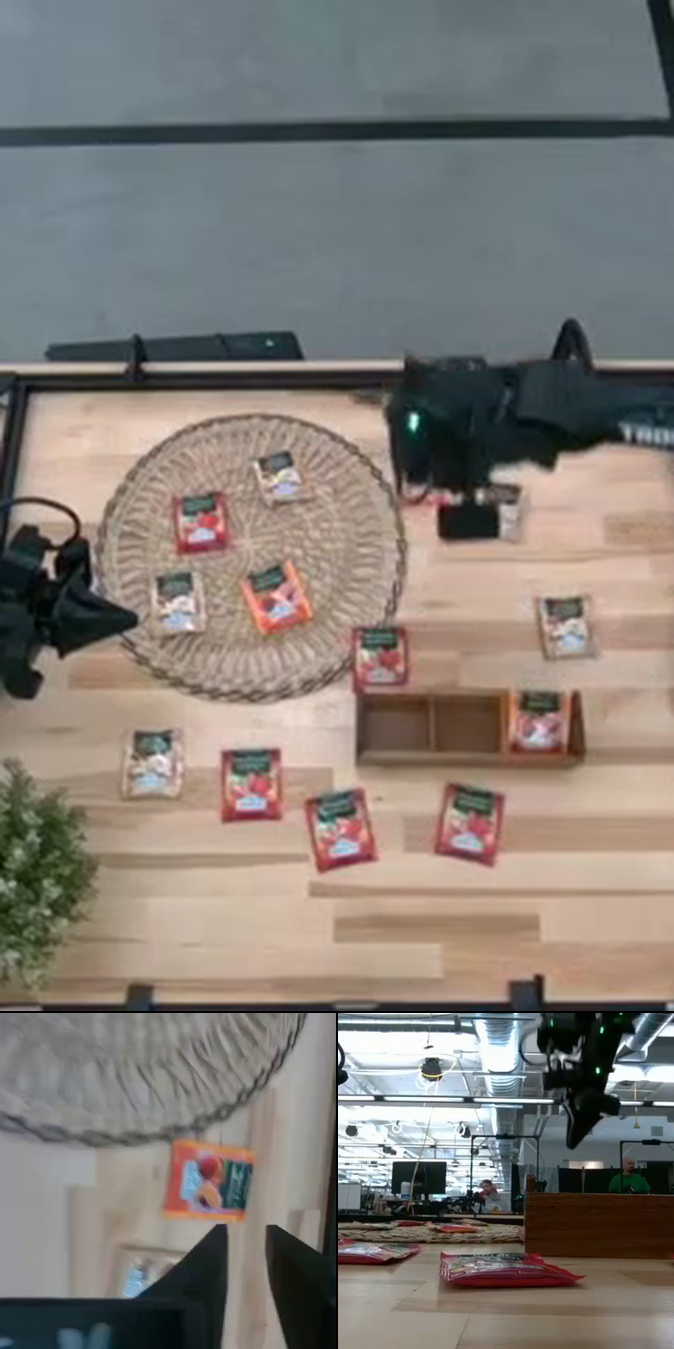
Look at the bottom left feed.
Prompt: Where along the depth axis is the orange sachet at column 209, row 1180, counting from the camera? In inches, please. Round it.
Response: The camera is 10 inches from the orange sachet at column 209, row 1180.

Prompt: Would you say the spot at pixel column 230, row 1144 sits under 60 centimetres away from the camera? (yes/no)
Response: yes

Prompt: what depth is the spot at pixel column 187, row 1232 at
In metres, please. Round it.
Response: It's about 0.26 metres away.

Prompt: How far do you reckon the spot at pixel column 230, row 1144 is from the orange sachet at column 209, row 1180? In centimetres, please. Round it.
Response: 4 centimetres or so.

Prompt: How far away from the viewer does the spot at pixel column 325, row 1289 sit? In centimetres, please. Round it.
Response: Approximately 6 centimetres.

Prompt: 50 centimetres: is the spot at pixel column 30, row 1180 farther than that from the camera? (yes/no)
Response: no

